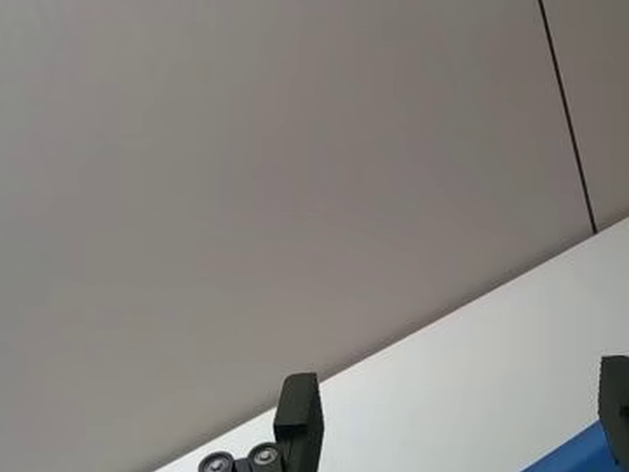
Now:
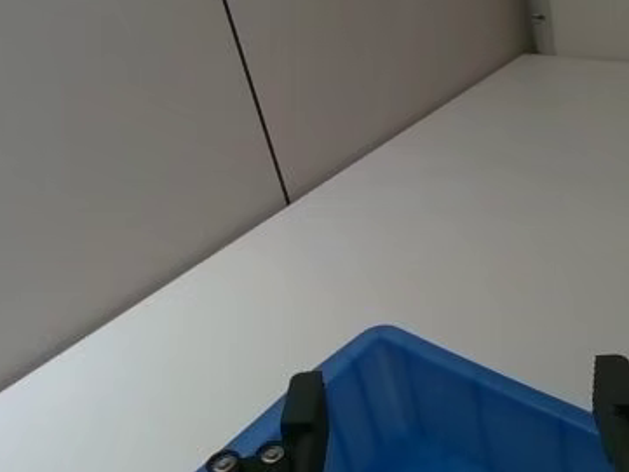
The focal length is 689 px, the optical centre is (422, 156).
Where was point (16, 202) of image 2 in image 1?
[361, 208]
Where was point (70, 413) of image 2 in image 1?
[392, 402]
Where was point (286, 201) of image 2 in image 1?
[593, 229]
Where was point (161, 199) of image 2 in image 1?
[478, 216]
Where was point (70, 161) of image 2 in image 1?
[405, 175]
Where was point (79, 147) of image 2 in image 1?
[413, 163]
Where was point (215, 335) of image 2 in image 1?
[522, 351]
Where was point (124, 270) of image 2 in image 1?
[442, 279]
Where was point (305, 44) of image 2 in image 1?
[622, 72]
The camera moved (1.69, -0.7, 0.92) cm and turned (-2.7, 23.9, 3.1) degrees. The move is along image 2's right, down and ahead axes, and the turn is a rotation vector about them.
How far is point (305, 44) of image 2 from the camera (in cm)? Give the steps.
In image 1: (622, 72)
Lens distortion: small
Corrected for the turn = (622, 72) rotated by (2.7, -23.9, -3.1) degrees = (324, 39)
Shift in x = 324 - 305 = 19 px
Pixels from centre = 324 - 422 = -98 px
Depth = (focal length * move right - pixels from centre * move ahead) / shift = (689 * 1.69 - (-98) * 0.92) / 19 = (1164.41 - (-90.16)) / 19 = 1254.57 / 19 = 66.0 cm
